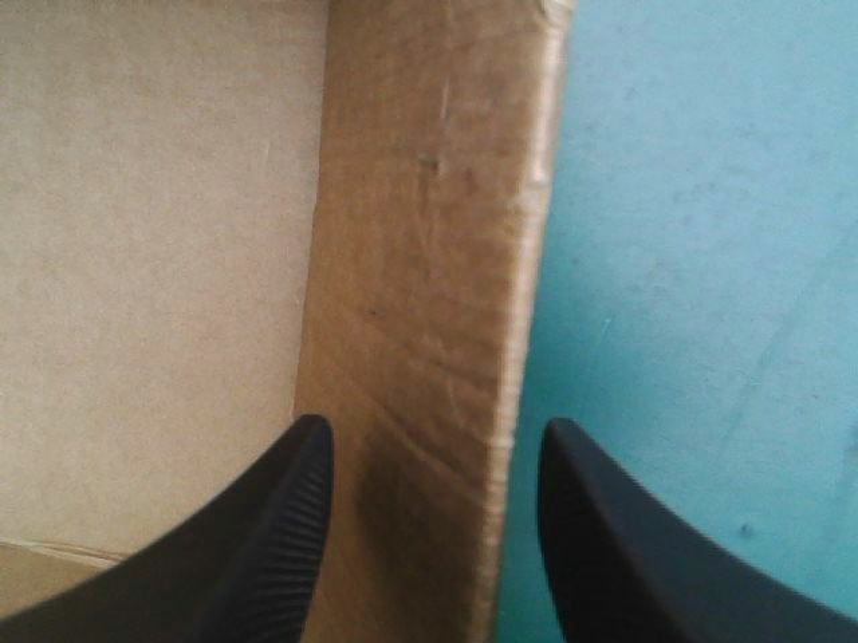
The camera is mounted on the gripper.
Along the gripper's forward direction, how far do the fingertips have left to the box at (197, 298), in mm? 79
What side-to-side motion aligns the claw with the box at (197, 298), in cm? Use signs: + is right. -6.9
